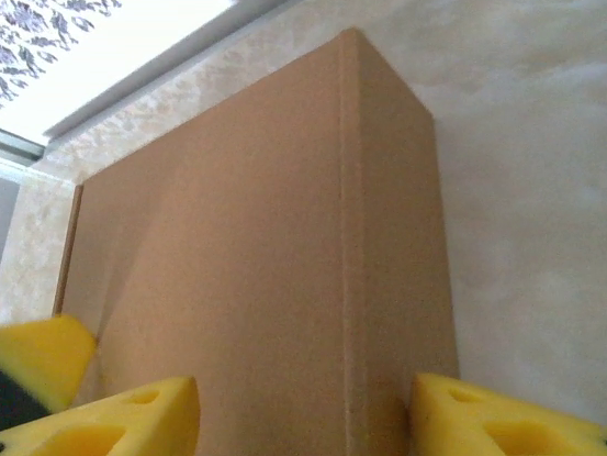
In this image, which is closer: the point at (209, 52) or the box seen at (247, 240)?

The box seen at (247, 240).

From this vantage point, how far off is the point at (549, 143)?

0.121 m.

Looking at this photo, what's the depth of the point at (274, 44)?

0.217 m.

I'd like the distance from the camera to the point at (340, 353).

0.085 m.

